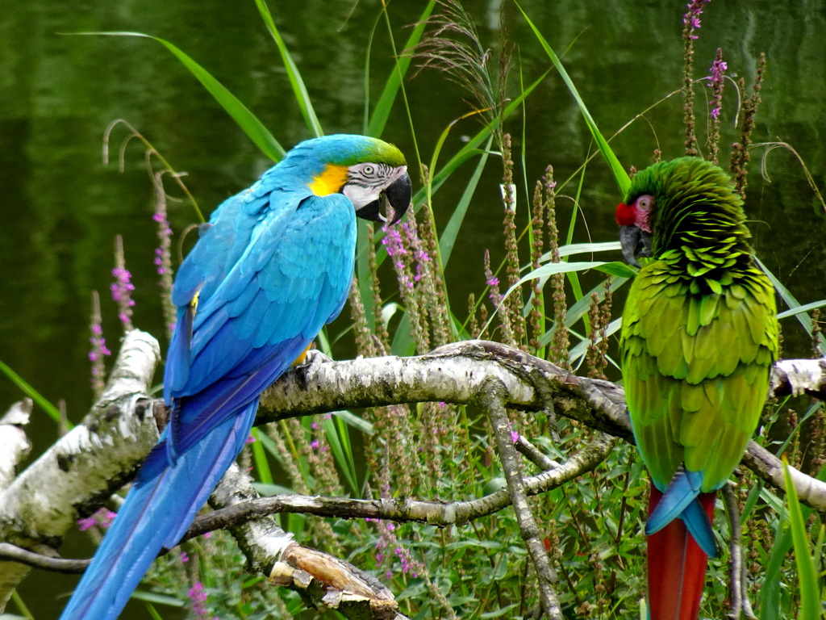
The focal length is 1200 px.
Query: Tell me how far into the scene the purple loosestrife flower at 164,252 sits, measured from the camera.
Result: 135.8 cm.
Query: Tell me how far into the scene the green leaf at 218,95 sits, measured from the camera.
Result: 139.9 cm.
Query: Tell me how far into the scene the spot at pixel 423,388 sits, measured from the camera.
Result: 106.6 cm.
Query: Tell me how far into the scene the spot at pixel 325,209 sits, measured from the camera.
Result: 127.4 cm.
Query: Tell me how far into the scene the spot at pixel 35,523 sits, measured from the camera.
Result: 116.2 cm.
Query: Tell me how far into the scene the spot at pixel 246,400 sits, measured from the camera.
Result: 112.7 cm.
